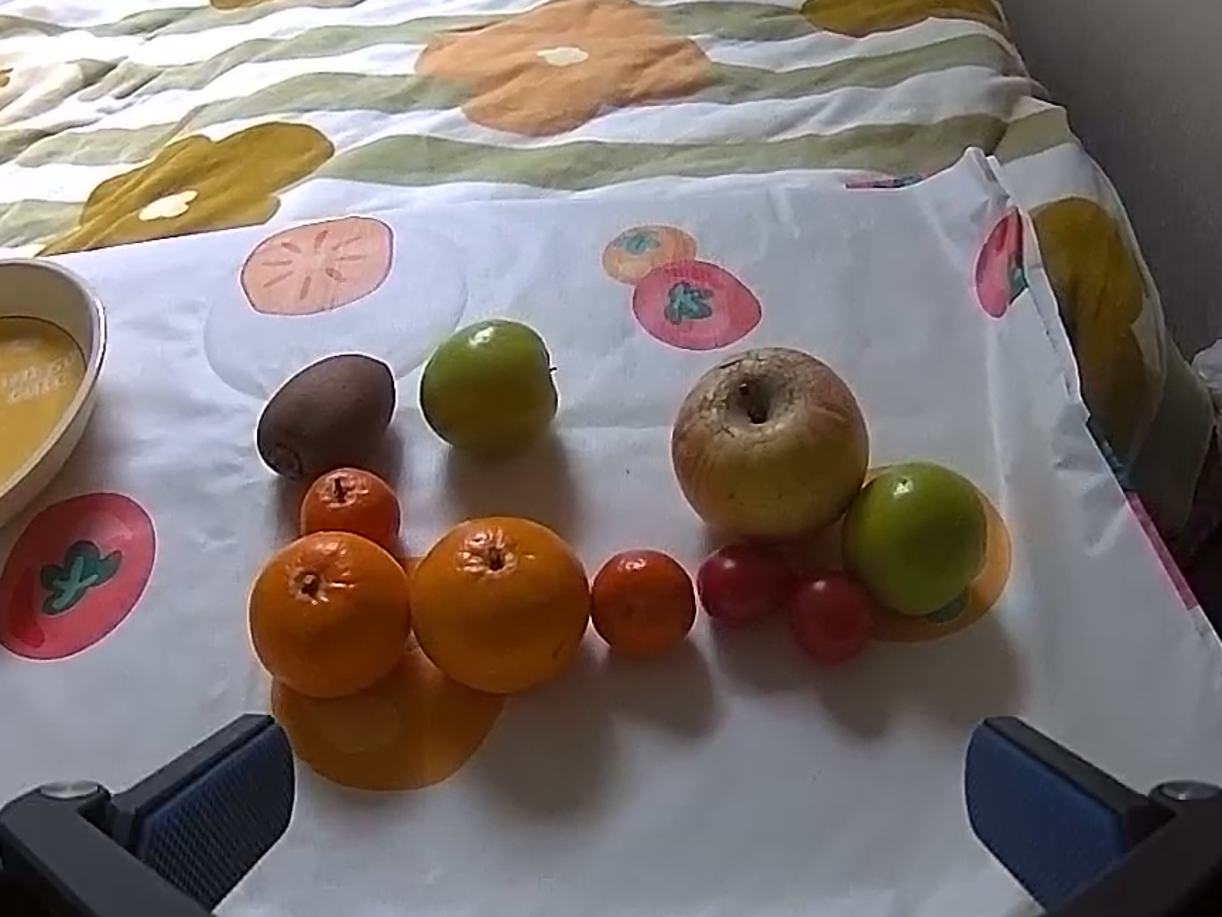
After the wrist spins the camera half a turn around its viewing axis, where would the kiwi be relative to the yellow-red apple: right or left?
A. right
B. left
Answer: A.
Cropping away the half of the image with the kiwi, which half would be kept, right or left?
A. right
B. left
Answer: A.
